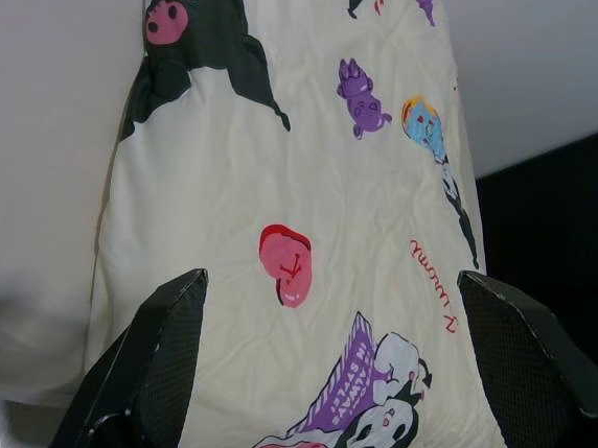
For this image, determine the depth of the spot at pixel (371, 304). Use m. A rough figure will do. About 0.45 m.
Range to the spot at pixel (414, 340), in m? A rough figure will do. About 0.50 m.
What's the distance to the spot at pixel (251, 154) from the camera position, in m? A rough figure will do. About 0.37 m.
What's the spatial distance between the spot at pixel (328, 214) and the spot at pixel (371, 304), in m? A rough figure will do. About 0.11 m.
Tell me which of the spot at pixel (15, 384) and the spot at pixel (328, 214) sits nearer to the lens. The spot at pixel (15, 384).
